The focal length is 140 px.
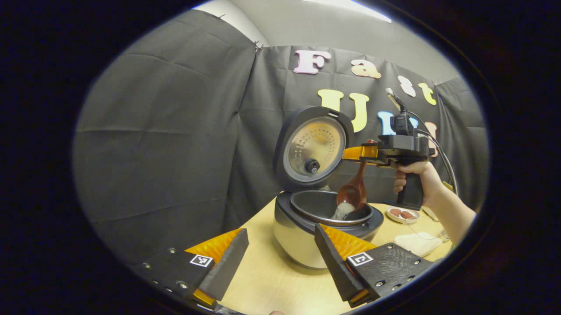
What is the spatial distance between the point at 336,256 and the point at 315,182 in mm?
387

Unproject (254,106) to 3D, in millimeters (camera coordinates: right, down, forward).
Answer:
(-180, -421, 871)

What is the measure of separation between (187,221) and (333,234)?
2.441 feet

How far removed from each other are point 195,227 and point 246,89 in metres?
1.083

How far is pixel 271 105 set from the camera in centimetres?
86.0

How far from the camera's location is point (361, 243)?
8.4cm

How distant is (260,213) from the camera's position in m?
0.533

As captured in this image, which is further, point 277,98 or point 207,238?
point 277,98

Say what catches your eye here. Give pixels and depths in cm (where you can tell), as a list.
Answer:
- rice cooker [299, 240]: 22.7 cm
- wooden spoon [353, 192]

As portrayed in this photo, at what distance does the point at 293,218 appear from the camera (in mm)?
251

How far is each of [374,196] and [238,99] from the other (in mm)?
1186

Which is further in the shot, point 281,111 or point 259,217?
point 281,111

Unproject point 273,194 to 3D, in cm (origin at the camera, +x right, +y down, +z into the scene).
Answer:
(-5.2, 25.8, 90.6)

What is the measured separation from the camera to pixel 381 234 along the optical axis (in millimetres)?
370

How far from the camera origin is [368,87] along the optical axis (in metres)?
0.744

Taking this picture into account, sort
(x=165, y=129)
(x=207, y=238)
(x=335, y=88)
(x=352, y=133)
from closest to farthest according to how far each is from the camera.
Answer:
(x=352, y=133)
(x=165, y=129)
(x=207, y=238)
(x=335, y=88)

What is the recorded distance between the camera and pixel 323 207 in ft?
1.414

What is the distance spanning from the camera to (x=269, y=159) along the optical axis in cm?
89.1
